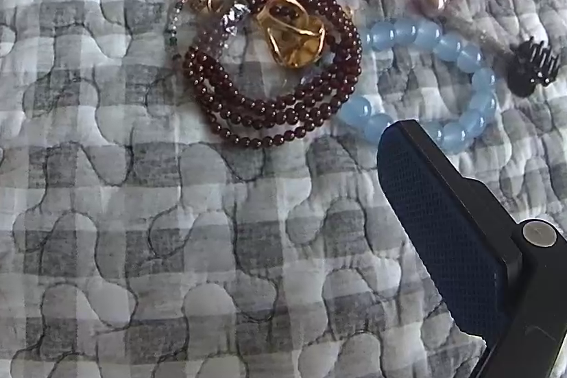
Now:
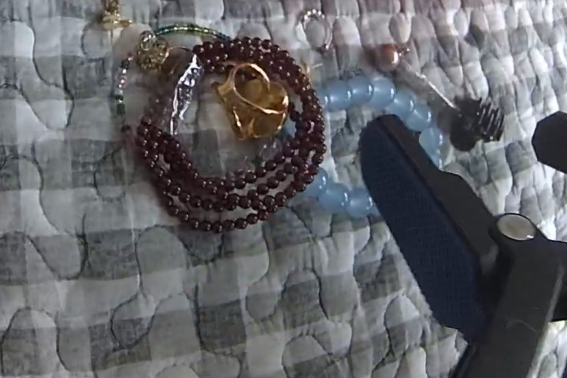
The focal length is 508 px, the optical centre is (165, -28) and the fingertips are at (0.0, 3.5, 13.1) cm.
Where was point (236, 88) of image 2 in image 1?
[271, 14]
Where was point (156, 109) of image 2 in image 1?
[203, 39]
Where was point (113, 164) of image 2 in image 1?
[163, 87]
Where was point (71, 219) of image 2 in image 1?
[121, 131]
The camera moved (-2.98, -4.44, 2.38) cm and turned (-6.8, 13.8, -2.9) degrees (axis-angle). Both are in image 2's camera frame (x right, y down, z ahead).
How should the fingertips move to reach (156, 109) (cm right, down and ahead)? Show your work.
In image 1: (203, 39)
Lens distortion: small
Without the rotation = (203, 39) rotated by (6.8, -13.8, 2.9) degrees = (78, -23)
Shift in y = -23 - 109 = -132 px
Pixels from centre = -23 - (-28) = 5 px
Depth = (focal length * move down - pixels from centre * move ahead) / shift = (508 * (-4.44) - 5 * 2.38) / (-132) = (-2255.52 - 11.9) / (-132) = -2267.42 / (-132) = 17.2 cm
Right of the camera = (x - centre x) * depth / focal length = (156 - 165) * 17.2 / 508 = -0.3 cm
Down from the camera = (y - centre y) * depth / focal length = (109 - (-28)) * 17.2 / 508 = 4.6 cm
From the fingertips = (right, down, depth) - fingertips = (-0.3, 4.6, 17.2) - (0.0, 3.5, 13.1) = (-0.3, 1.1, 4.1) cm
Between the fingers? no
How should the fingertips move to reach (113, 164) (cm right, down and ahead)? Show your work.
In image 1: (163, 87)
Lens distortion: small
Without the rotation = (163, 87) rotated by (6.8, -13.8, 2.9) degrees = (35, 24)
Shift in y = 24 - 164 = -140 px
Pixels from centre = 24 - (-28) = 52 px
Depth = (focal length * move down - pixels from centre * move ahead) / shift = (508 * (-4.44) - 52 * 2.38) / (-140) = (-2255.52 - 123.76) / (-140) = -2379.28 / (-140) = 17.0 cm
Right of the camera ≈ -1.8 cm
Down from the camera ≈ 6.8 cm
From the fingertips = (right, down, depth) - fingertips = (-1.8, 6.8, 17.0) - (0.0, 3.5, 13.1) = (-1.8, 3.3, 3.9) cm
Between the fingers? no
